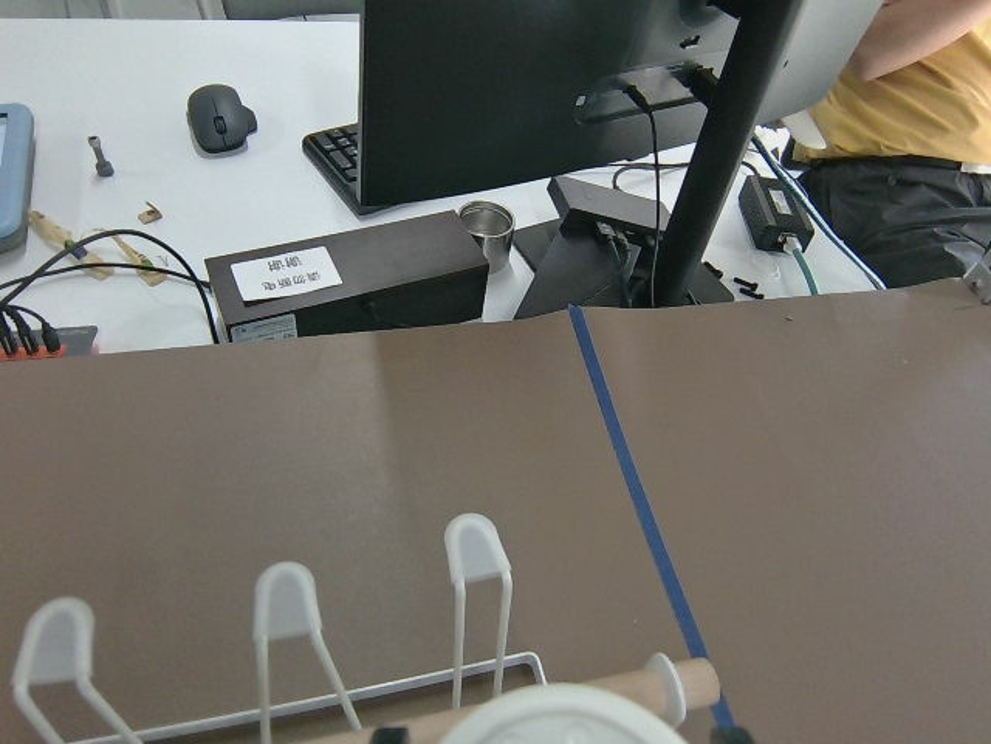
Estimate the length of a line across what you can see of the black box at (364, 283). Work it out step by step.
True size ≈ 22.4 cm
Endpoints: (220, 312), (485, 260)
Size in pixels = √((485 - 220)² + (312 - 260)²) = 270 px
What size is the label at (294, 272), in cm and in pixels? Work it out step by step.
True size ≈ 7.8 cm
Endpoints: (238, 285), (333, 264)
Size in pixels = √((333 - 238)² + (285 - 264)²) = 97 px
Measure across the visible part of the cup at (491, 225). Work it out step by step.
True size ≈ 6.2 cm
Endpoints: (478, 202), (508, 256)
Size in pixels = √((508 - 478)² + (256 - 202)²) = 62 px
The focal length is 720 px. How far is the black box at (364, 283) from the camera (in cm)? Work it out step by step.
Depth = focal length × true size / size in pixels = 720 × 22.4 / 270 = 59.7 cm
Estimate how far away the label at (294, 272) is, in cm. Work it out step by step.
Depth = focal length × true size / size in pixels = 720 × 7.8 / 97 = 57.9 cm
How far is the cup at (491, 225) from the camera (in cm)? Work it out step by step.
Depth = focal length × true size / size in pixels = 720 × 6.2 / 62 = 72.0 cm
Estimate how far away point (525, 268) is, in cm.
72.7
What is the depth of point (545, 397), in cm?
49.7
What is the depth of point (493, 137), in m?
0.55
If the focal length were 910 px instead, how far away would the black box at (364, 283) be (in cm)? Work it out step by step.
Depth = focal length × true size / size in pixels = 910 × 22.4 / 270 = 75.5 cm
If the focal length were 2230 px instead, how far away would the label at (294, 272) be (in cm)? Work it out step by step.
Depth = focal length × true size / size in pixels = 2230 × 7.8 / 97 = 179.3 cm
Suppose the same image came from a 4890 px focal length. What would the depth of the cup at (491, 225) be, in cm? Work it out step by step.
Depth = focal length × true size / size in pixels = 4890 × 6.2 / 62 = 489.0 cm
